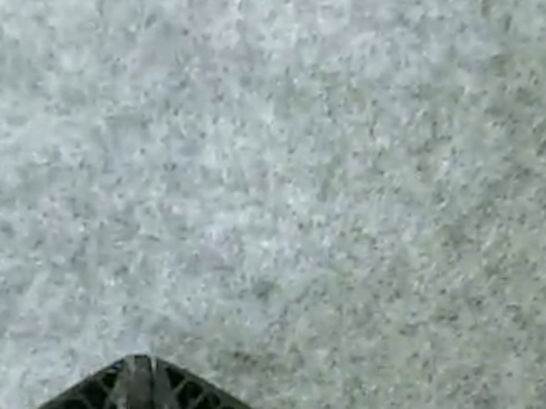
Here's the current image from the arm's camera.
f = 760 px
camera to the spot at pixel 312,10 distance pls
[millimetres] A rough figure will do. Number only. 141
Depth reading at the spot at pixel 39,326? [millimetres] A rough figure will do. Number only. 128
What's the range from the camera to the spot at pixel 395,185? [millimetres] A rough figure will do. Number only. 144
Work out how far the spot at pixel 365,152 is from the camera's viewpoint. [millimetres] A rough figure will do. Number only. 143
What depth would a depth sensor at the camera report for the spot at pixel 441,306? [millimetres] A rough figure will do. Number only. 146
